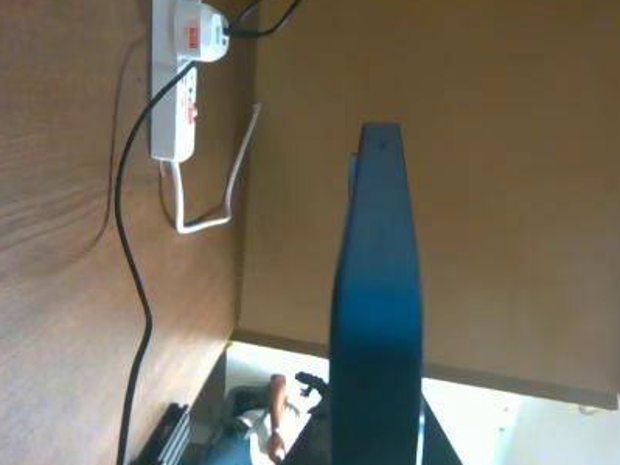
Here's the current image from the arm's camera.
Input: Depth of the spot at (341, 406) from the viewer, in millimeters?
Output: It's 63 mm away.
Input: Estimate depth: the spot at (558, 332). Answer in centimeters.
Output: Roughly 89.3 cm.
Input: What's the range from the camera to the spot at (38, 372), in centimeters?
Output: Approximately 39.0 cm.
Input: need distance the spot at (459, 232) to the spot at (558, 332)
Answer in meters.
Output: Looks like 0.275 m.
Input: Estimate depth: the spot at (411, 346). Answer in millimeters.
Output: Looks like 62 mm.
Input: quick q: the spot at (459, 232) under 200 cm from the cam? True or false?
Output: true
